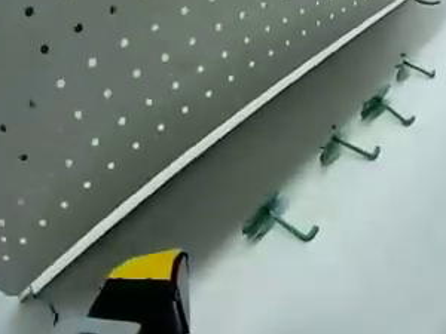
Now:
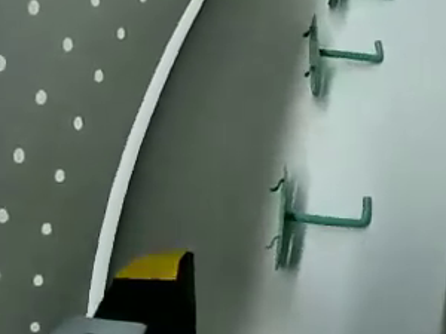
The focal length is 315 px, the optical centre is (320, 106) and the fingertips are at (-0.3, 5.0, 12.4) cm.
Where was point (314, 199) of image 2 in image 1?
[287, 214]
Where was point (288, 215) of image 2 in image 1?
[267, 211]
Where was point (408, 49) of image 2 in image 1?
[404, 158]
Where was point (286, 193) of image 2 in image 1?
[273, 202]
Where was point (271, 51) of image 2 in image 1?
[303, 133]
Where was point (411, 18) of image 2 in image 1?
[419, 141]
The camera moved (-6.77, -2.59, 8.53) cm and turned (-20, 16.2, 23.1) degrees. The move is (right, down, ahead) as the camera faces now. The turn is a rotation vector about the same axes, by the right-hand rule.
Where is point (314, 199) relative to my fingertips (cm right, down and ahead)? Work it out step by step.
In image 1: (287, 214)
Lens distortion: small
Without the rotation = (287, 214) rotated by (20, -16.2, -23.1) degrees = (223, 127)
Parallax in x = 223 - 314 = -91 px
Pixels from centre = 223 - 320 = -97 px
Depth = (focal length * move right - pixels from centre * move ahead) / parallax = (315 * (-6.77) - (-97) * 8.53) / (-91) = (-2132.55 - (-827.41)) / (-91) = -1305.14 / (-91) = 14.3 cm
Right of the camera: about -0.3 cm
Down from the camera: about 4.4 cm
From the fingertips = (right, down, depth) - fingertips = (-0.3, 4.4, 14.3) - (-0.3, 5.0, 12.4) = (0.0, -0.6, 1.9) cm
Between the fingers? no
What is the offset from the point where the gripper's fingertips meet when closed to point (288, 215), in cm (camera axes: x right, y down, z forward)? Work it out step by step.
In image 1: (267, 211)
Lens distortion: small
Without the rotation = (267, 211) rotated by (20, -16.2, -23.1) degrees = (202, 133)
Parallax in x = 202 - 288 = -86 px
Pixels from centre = 202 - 320 = -118 px
Depth = (focal length * move right - pixels from centre * move ahead) / parallax = (315 * (-6.77) - (-118) * 8.53) / (-86) = (-2132.55 - (-1006.54)) / (-86) = -1126.01 / (-86) = 13.1 cm
Right of the camera: about -1.4 cm
Down from the camera: about 4.7 cm
From the fingertips = (right, down, depth) - fingertips = (-1.4, 4.7, 13.1) - (-0.3, 5.0, 12.4) = (-1.1, -0.3, 0.7) cm
Between the fingers? maybe
